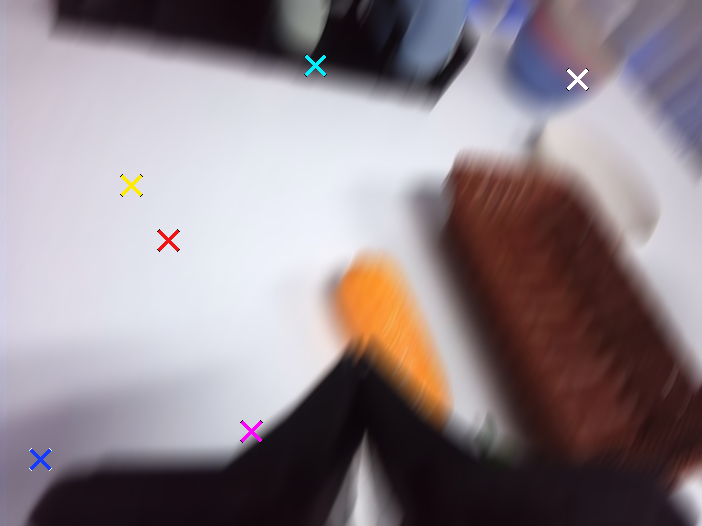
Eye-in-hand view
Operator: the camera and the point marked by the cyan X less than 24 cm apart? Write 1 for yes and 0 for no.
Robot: 0
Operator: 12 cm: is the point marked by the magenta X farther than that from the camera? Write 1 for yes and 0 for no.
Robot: 1
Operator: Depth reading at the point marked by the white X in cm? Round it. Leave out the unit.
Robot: 67
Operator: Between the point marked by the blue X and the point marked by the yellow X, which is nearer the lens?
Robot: point marked by the blue X
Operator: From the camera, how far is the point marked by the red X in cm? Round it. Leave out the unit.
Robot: 34
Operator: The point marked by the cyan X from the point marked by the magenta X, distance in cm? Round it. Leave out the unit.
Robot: 37
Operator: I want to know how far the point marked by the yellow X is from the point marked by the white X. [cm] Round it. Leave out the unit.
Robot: 59
